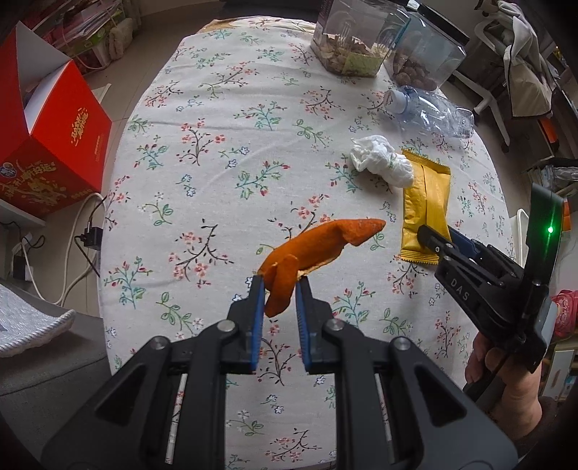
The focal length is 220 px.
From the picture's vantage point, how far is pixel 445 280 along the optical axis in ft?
0.42

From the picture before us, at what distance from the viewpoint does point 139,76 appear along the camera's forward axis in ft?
1.79

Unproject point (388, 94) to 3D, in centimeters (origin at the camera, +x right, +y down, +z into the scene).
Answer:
(14.0, -17.1, 22.4)

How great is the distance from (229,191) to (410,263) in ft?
0.63

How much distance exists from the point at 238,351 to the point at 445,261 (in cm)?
15.5

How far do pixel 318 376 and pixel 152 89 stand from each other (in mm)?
383

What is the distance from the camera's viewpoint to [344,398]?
4.3 cm

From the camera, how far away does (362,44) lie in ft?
0.68

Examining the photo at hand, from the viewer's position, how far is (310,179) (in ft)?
0.68

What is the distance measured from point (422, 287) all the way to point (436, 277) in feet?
0.22

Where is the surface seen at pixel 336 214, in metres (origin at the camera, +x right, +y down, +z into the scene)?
(0.052, -0.012, 0.200)

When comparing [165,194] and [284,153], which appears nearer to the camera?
[165,194]

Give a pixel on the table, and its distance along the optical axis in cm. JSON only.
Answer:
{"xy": [202, 108], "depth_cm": 21.5}

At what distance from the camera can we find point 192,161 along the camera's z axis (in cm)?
19.8

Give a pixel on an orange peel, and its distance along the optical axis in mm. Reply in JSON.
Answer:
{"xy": [318, 249], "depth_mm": 108}

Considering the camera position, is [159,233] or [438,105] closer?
[159,233]

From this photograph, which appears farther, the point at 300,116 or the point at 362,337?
the point at 300,116

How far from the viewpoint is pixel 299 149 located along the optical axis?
21.2 cm

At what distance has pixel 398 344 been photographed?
0.200 feet
